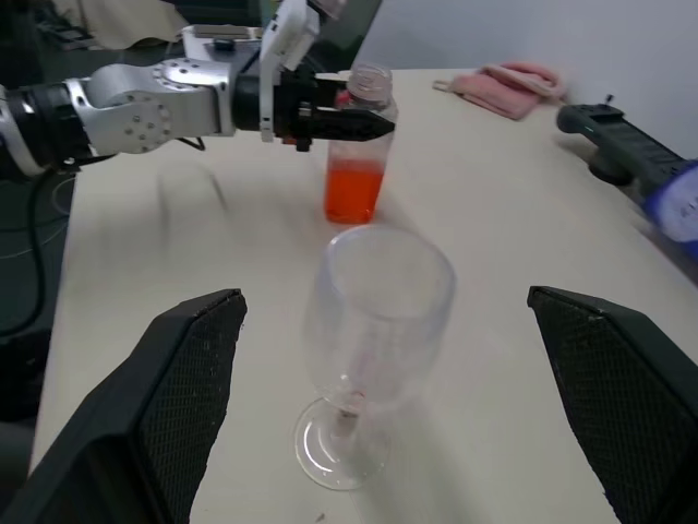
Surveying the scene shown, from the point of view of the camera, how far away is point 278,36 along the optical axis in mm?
309

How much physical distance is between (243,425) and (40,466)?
255 millimetres

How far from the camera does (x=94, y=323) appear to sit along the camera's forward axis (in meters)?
0.33

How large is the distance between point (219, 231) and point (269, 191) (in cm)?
8.3

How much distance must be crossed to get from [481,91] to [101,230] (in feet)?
1.98

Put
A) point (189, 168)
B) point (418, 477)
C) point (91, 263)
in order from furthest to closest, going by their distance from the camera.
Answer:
point (189, 168) > point (91, 263) > point (418, 477)

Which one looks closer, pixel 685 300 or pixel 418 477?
pixel 418 477

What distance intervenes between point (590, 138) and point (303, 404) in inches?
21.16

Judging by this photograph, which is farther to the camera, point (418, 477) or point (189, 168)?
point (189, 168)

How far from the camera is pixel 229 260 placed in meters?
0.40

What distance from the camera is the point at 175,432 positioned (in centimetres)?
6.6

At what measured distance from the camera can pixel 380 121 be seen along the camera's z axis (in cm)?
36.0

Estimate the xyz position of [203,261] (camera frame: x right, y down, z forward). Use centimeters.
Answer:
(-12.7, 0.0, 39.0)

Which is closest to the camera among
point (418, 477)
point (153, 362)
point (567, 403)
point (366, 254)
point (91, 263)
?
point (153, 362)

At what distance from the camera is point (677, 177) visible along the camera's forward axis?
0.46 metres

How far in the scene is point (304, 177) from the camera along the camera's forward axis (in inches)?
19.69

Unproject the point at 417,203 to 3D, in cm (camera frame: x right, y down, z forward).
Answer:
(8.4, -6.6, 49.3)

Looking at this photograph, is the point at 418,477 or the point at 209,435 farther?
the point at 418,477

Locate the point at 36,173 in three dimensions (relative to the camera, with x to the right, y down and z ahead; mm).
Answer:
(-236, -68, 328)

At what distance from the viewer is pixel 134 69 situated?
337mm

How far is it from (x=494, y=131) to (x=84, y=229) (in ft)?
1.85

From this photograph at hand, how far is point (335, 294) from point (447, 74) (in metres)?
0.74

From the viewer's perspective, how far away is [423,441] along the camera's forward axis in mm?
297
